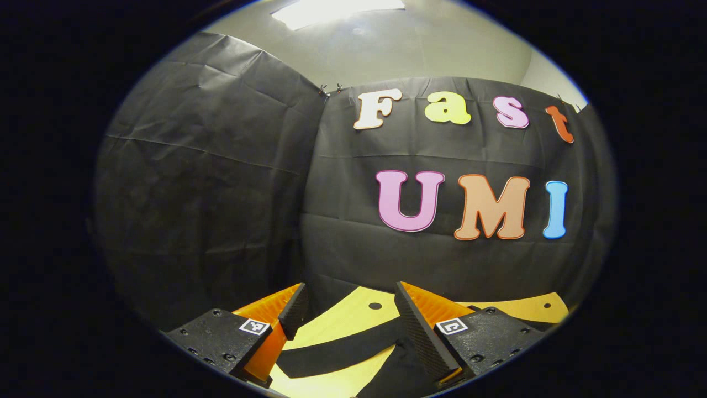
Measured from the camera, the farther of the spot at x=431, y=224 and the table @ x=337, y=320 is the spot at x=431, y=224.
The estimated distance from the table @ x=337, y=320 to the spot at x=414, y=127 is 39.0 inches.
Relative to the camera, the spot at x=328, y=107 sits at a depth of 42.3 inches.
